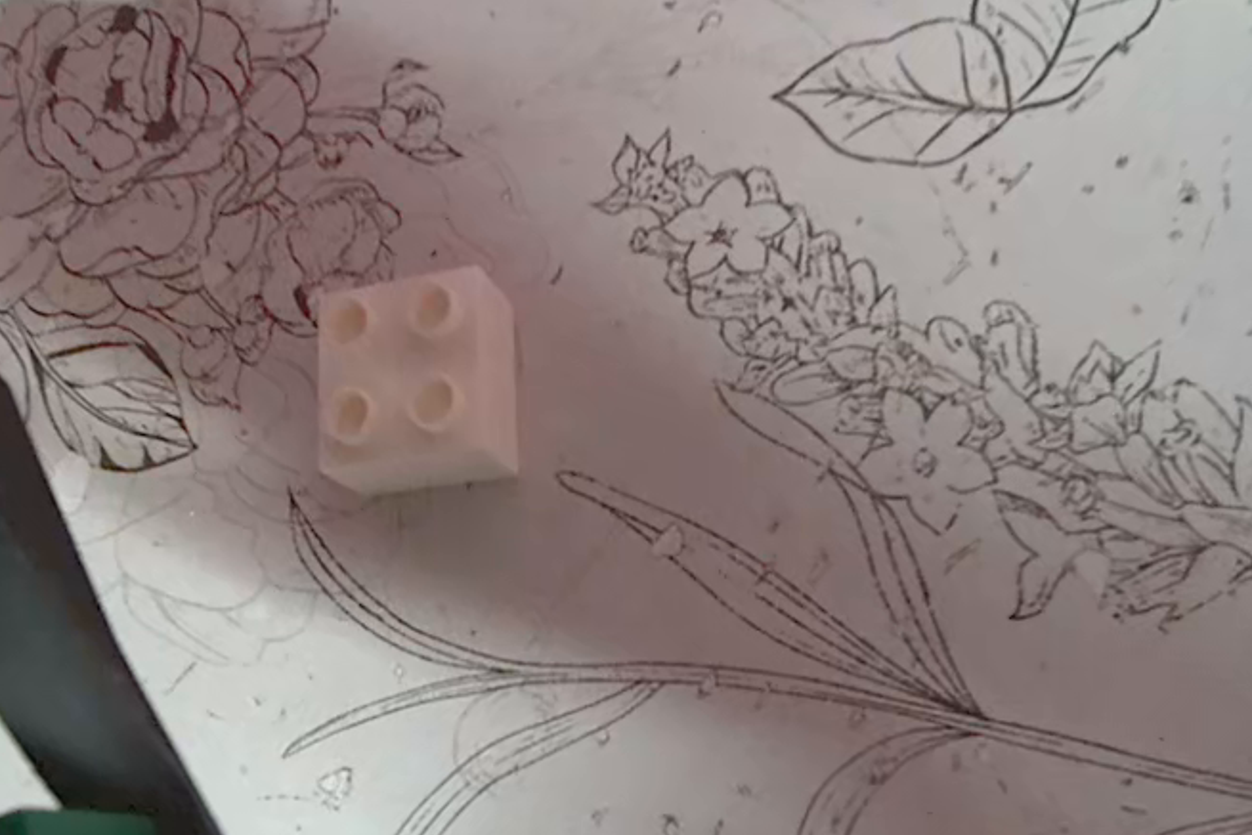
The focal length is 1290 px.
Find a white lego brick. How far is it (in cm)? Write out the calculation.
Location: (410, 341)
Edges: (317, 389), (516, 373)
Apparent span = sqrt((516 - 317)**2 + (389 - 373)**2) = 200 px
True span ~ 3.6 cm
Distance from the camera = focal length * true span / apparent span = 1290 * 3.6 / 200 = 23.2 cm
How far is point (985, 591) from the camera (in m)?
0.21
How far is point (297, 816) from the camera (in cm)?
24.4
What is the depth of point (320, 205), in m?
0.26
